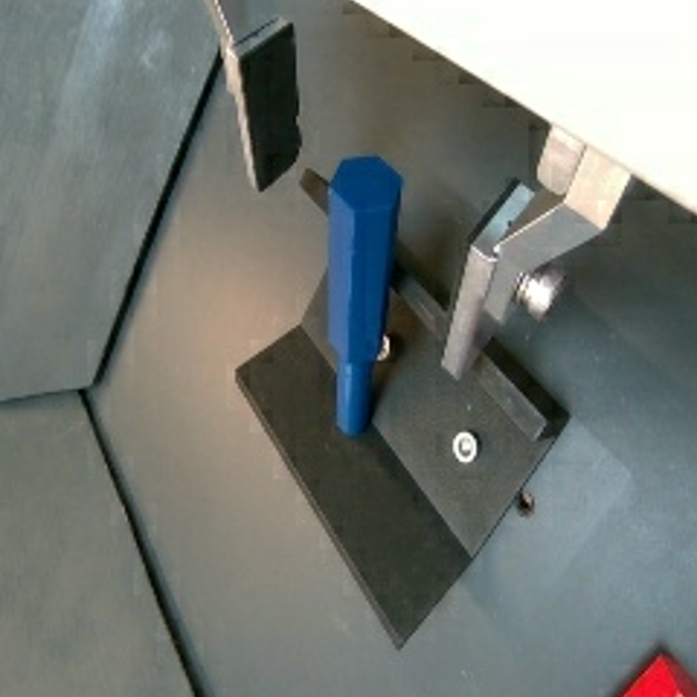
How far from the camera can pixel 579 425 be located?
17.4cm

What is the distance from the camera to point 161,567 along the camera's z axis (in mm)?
305

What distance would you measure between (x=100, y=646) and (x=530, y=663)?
254 millimetres

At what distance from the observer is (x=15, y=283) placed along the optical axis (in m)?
0.327

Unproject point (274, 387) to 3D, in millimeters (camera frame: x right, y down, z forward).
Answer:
(-36, 14, 219)

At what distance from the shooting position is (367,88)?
234 millimetres

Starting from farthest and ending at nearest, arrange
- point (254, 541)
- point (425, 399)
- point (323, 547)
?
point (254, 541), point (323, 547), point (425, 399)

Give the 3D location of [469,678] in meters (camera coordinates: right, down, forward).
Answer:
(0.050, 0.103, 0.190)

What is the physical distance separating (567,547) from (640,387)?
0.052 meters

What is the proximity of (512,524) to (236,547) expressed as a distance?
0.526 ft

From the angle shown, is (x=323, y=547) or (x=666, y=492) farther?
(x=323, y=547)

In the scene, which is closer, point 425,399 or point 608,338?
point 608,338

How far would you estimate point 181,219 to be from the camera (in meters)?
0.314

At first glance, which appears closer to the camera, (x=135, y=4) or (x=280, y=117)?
(x=280, y=117)

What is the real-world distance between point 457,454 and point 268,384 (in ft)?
0.300

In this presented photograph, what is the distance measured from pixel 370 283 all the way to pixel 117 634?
10.11 inches

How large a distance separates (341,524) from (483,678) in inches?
2.94

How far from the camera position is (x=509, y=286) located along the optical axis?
0.102 metres

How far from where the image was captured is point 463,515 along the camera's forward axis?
189 millimetres

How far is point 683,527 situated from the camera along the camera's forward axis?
0.509ft

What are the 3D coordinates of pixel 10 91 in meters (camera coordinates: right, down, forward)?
(-0.226, -0.129, 0.291)

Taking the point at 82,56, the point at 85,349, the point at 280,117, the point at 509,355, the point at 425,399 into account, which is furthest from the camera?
the point at 85,349

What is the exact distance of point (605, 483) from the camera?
6.61 inches
